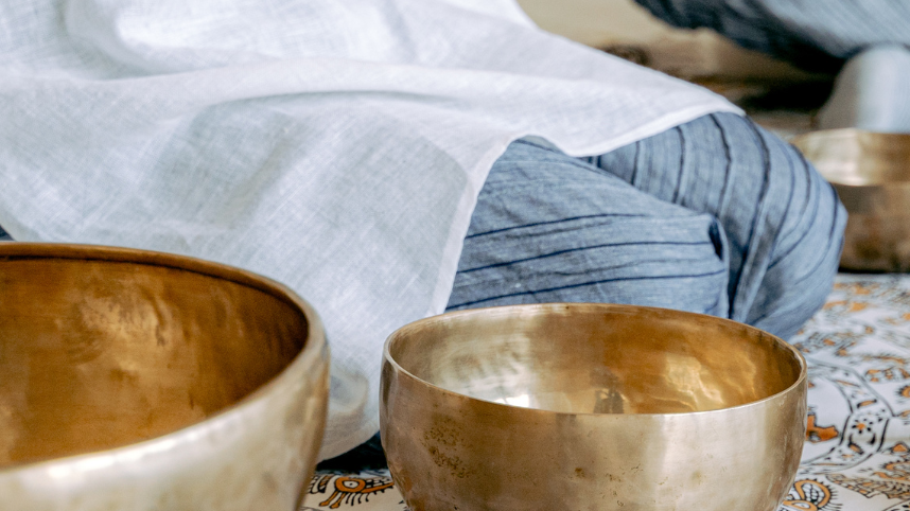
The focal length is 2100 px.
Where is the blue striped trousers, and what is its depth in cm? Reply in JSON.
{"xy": [657, 229], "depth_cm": 104.0}
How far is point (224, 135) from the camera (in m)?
1.009
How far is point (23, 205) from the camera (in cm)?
98.3
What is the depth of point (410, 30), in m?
1.155
